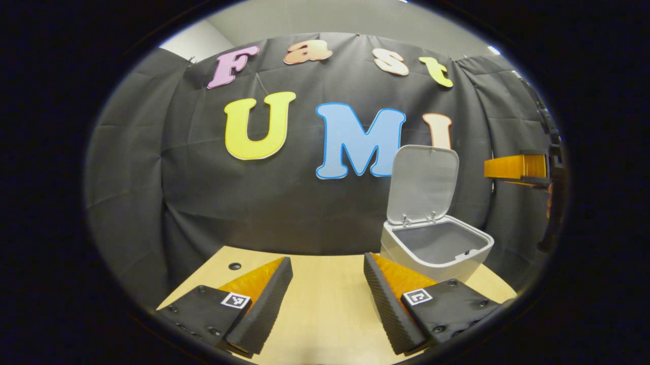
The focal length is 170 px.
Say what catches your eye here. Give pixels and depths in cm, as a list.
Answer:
- bench (325,304): 37.6 cm

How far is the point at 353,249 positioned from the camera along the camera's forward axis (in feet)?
2.287

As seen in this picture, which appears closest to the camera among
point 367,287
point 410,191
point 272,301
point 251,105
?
point 272,301

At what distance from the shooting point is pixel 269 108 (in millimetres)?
626

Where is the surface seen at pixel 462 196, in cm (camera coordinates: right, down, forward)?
(78.1, 6.4, 67.0)

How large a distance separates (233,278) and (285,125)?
743 mm

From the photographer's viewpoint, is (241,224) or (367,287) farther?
(241,224)

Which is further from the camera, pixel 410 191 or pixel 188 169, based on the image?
pixel 188 169

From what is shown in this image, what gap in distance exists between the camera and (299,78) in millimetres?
615

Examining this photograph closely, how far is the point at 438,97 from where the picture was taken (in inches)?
24.56

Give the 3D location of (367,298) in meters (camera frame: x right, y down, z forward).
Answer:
(0.143, 0.415, 0.397)

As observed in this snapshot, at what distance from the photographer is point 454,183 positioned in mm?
377

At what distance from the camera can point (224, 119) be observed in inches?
24.39

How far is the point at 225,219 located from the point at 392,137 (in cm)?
89.1

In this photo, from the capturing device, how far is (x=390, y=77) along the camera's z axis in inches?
24.28

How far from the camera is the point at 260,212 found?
26.27 inches

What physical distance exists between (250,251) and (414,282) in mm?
822

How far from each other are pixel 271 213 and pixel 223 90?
79.4 centimetres
